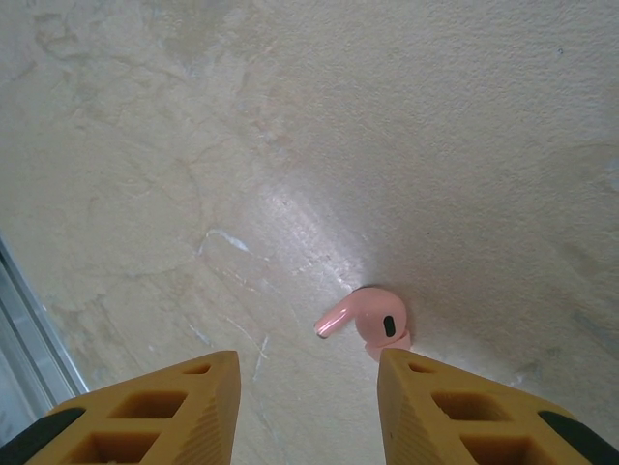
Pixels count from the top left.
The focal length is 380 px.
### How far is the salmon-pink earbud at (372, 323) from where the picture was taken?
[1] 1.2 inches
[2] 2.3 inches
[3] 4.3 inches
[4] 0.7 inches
3

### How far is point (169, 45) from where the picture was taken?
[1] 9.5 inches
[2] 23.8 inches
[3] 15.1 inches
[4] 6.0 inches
4

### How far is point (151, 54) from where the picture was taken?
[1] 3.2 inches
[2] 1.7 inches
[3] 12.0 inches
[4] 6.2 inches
4

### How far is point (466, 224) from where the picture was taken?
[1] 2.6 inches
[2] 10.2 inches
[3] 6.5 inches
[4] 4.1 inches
4

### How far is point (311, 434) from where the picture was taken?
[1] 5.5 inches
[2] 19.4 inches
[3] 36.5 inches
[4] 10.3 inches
1

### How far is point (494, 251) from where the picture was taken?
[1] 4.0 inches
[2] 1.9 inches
1

